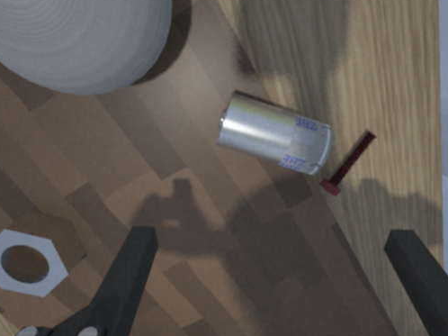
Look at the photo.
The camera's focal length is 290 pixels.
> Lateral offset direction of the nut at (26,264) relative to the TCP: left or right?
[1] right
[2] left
2
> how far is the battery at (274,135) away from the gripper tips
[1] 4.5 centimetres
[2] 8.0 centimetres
1
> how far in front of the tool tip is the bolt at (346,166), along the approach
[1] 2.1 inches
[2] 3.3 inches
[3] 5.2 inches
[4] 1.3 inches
1
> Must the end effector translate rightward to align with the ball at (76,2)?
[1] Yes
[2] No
2
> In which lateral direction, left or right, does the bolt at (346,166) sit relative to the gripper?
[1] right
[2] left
1
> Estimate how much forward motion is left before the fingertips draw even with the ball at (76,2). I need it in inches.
0.3 inches
